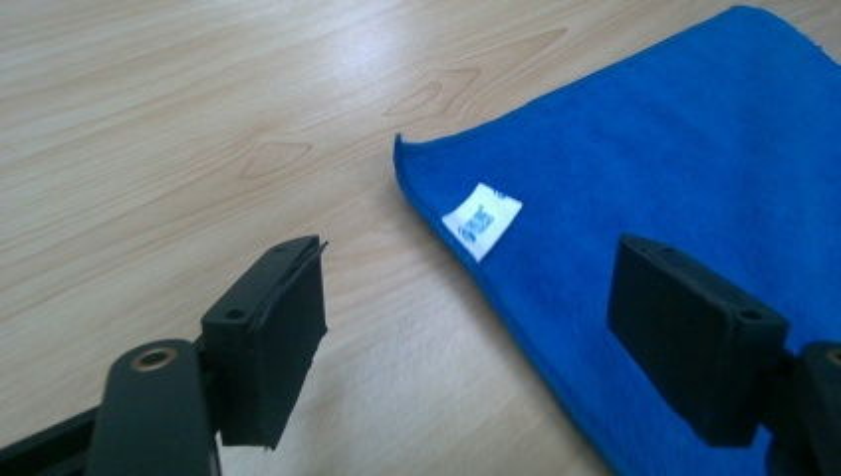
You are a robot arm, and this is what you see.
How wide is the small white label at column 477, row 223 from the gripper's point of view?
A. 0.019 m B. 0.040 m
A
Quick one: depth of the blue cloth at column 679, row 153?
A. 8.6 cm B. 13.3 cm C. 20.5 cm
C
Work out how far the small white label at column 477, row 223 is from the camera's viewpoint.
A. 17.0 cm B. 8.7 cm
A
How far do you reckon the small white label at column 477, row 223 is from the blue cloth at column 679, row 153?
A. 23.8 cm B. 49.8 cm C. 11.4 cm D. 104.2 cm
C
